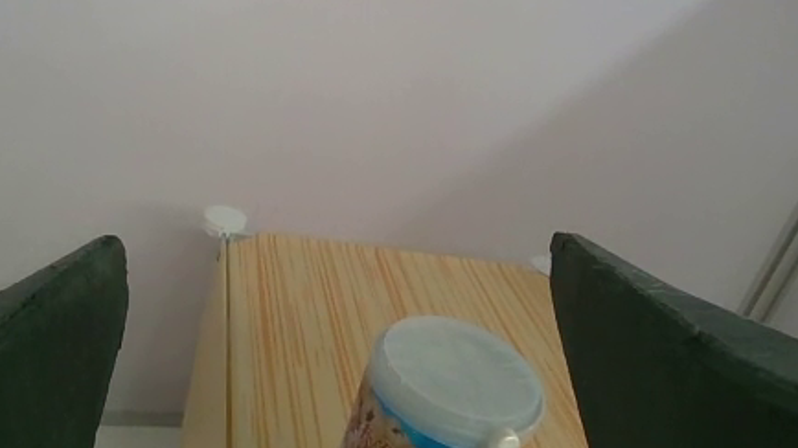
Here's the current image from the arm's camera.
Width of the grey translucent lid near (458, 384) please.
61 millimeters

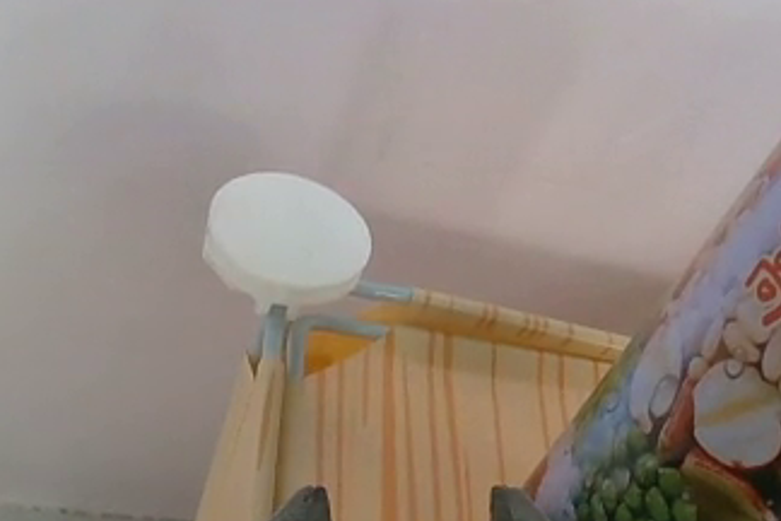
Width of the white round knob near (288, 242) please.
35 millimeters

